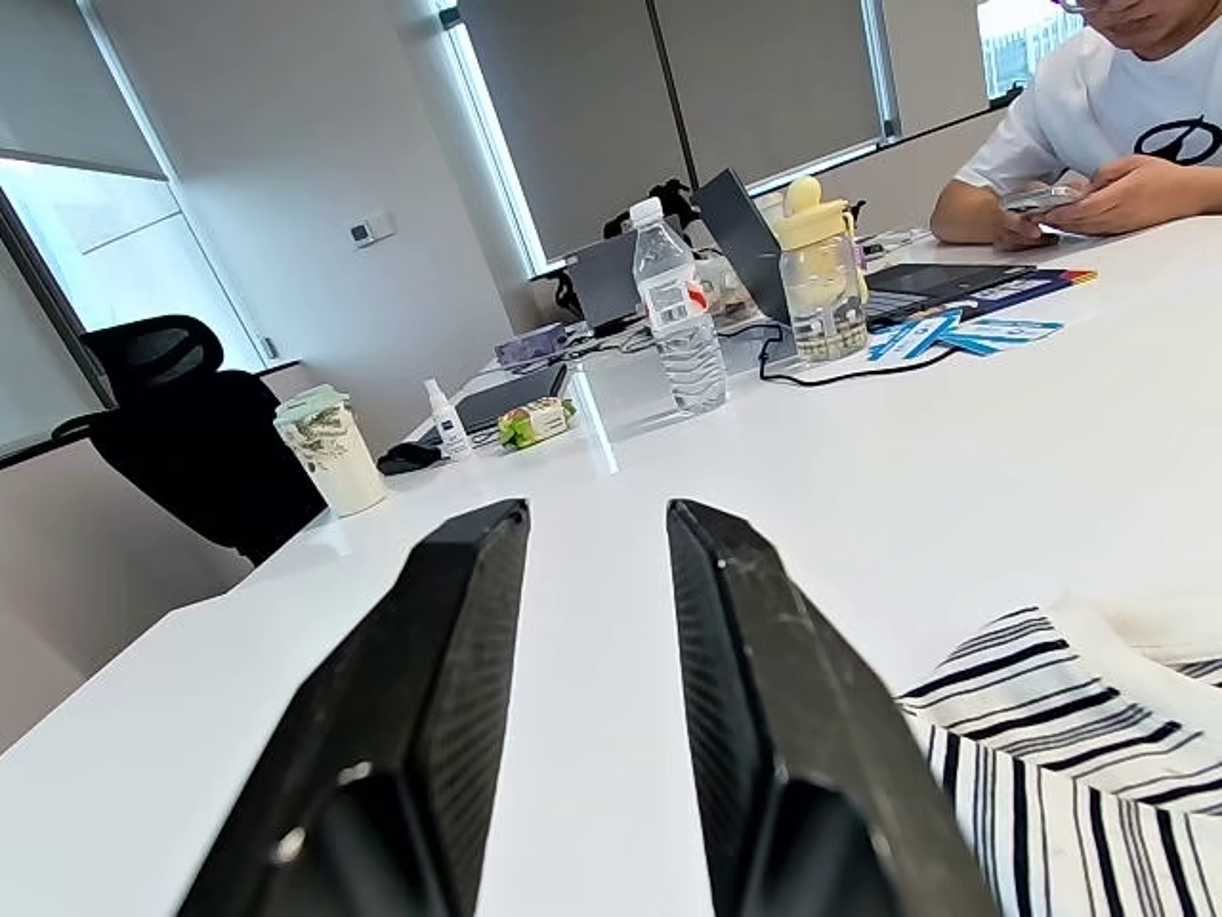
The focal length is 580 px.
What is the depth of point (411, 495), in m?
0.727
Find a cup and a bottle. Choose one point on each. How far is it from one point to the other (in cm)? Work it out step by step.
Cup: at (331, 447), depth ≈ 67.3 cm
Bottle: at (680, 306), depth ≈ 57.9 cm
Gap in the image plane ≈ 41.8 cm
Depth gap = 67.3 - 57.9 = 9.4 cm
Total distance = √(gap in the image plane² + depth gap²) = √(41.8² + 9.4²) = 42.8 cm
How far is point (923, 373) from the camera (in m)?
0.510
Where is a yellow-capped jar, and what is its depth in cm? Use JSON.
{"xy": [821, 277], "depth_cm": 61.1}
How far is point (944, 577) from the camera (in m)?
0.269
